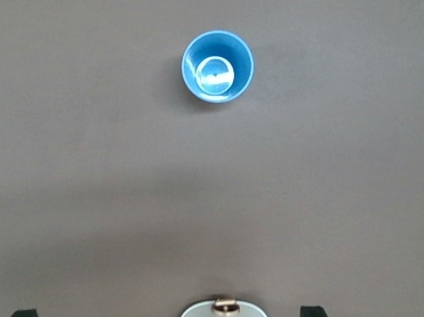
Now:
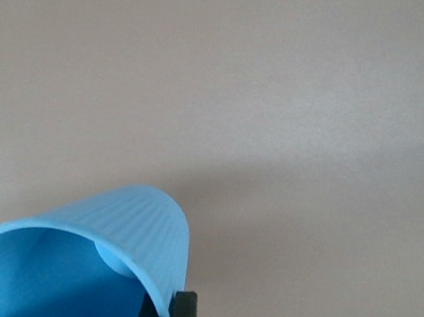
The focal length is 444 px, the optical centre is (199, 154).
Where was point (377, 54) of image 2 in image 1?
out of view
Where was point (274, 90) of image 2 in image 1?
out of view
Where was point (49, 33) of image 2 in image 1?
out of view
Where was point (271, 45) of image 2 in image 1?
out of view
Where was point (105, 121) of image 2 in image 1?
out of view
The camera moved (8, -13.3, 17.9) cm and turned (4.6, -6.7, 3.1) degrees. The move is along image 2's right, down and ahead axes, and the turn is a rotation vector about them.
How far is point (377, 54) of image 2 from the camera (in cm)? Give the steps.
Match in image 1: out of view, so can't triangulate
Estimated depth ≈ 41.5 cm
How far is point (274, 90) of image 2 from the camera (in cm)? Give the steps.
Match in image 1: out of view, so can't triangulate
Estimated depth ≈ 42.7 cm
